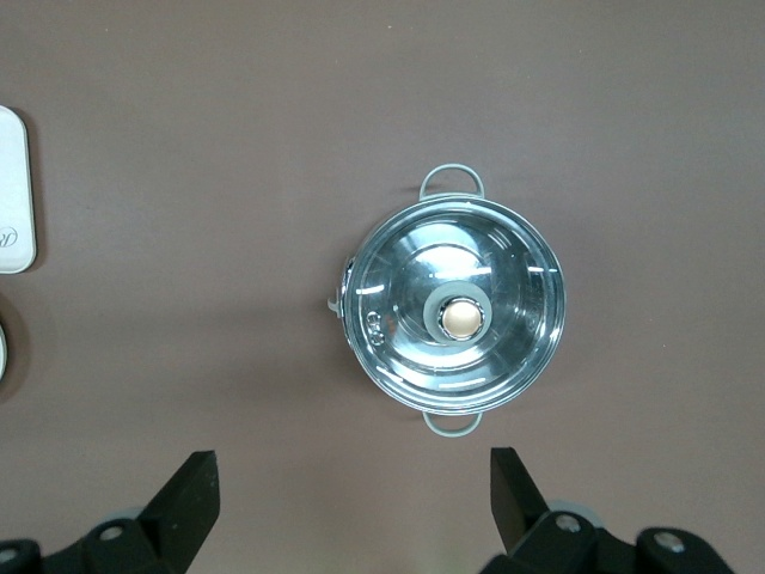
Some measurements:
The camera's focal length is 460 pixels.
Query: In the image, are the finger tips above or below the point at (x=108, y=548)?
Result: Above.
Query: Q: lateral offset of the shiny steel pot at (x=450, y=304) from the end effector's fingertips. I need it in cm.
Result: 7.7 centimeters to the right.
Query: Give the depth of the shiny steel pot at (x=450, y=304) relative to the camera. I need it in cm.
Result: 45.6 centimeters.
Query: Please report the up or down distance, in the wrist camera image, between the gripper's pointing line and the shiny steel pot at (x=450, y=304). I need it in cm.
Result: 1.0 centimeters up.
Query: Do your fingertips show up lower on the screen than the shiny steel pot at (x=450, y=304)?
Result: Yes.
